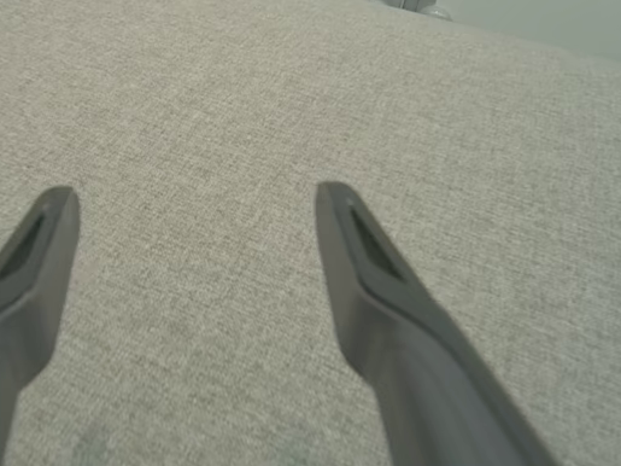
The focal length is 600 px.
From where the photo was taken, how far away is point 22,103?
219mm

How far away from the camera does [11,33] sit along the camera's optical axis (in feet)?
0.835

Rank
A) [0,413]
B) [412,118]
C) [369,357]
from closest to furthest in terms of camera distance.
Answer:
[0,413]
[369,357]
[412,118]

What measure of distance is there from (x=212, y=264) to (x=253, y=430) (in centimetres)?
5.0

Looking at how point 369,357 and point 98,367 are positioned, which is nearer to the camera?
point 369,357

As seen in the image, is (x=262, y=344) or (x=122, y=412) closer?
(x=122, y=412)

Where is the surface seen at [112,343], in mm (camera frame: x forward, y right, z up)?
(158, -53, -30)

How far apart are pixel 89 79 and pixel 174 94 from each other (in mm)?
38

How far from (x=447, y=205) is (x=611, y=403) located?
0.072 metres

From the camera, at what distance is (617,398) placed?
17.8 centimetres

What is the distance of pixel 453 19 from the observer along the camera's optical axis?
672mm

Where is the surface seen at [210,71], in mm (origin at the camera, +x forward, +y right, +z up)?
(256, -43, 71)

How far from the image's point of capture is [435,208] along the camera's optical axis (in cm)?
21.5

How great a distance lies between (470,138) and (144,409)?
0.545 ft

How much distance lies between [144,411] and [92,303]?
0.115ft

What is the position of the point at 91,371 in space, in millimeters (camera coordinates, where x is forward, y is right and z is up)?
(152, -56, -36)

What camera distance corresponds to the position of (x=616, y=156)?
26.1 centimetres

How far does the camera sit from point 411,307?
0.278 ft

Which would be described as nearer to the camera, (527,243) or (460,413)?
(460,413)

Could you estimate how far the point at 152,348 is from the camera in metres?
0.159

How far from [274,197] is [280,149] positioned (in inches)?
1.06

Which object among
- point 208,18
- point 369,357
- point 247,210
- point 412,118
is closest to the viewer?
point 369,357

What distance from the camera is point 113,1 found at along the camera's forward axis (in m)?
0.298
